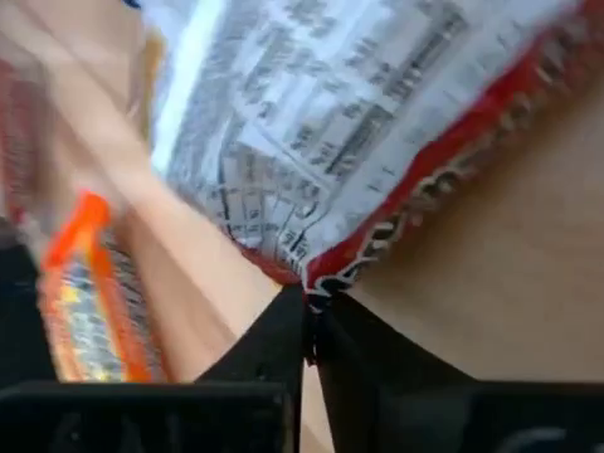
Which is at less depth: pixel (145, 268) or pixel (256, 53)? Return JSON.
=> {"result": "pixel (256, 53)"}
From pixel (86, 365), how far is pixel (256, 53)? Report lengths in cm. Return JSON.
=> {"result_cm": 19.1}
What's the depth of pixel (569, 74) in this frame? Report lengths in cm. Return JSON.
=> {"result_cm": 7.1}
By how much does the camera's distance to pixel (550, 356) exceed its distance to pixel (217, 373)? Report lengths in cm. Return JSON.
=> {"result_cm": 2.3}
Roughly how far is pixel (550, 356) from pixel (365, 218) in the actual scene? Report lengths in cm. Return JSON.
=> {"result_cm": 4.4}
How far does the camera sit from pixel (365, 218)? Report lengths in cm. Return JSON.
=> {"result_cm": 8.1}
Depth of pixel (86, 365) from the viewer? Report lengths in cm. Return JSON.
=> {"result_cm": 20.0}
